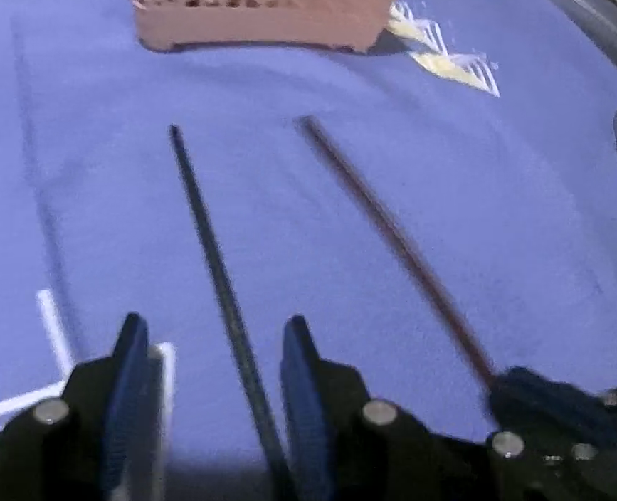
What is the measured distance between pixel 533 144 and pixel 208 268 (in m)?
0.241

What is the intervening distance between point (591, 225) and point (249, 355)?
241mm

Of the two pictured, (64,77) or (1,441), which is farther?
(64,77)

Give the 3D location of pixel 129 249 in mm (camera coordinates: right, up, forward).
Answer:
(-65, 0, 151)

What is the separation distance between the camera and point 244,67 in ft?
0.737

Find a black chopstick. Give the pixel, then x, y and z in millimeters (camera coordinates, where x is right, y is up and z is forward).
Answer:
(215, 269), at (-34, -7, 158)

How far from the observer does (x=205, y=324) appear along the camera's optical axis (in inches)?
5.77

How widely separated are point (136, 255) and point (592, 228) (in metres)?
0.274

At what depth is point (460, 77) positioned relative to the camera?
29.1 cm

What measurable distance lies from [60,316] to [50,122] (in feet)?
0.318

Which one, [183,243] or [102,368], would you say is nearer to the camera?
[102,368]

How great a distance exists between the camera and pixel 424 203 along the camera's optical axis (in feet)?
0.688

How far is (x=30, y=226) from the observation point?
0.142m

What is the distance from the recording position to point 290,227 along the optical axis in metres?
0.178

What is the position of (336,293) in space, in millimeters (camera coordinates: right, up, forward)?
(11, -16, 169)

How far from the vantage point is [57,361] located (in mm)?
123

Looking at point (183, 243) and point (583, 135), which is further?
point (583, 135)

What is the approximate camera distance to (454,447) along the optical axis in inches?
3.05
